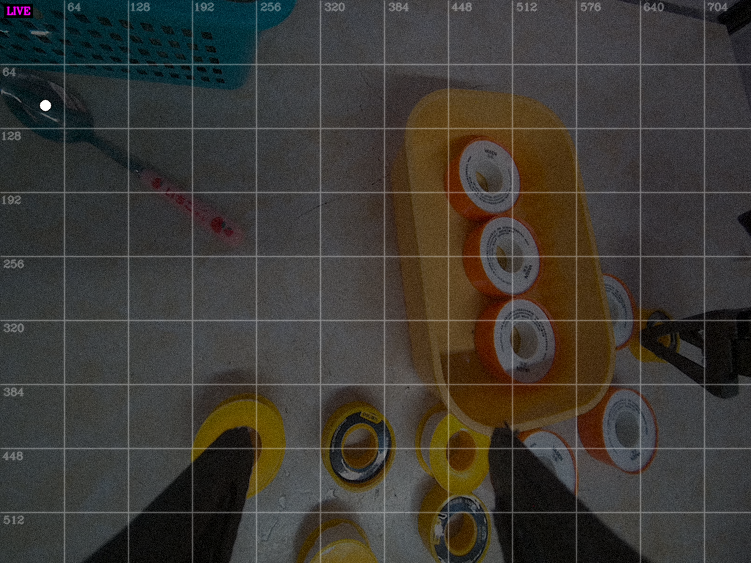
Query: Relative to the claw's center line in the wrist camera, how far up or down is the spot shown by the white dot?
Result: up: 0.087 m
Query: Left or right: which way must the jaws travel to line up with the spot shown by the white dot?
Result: left
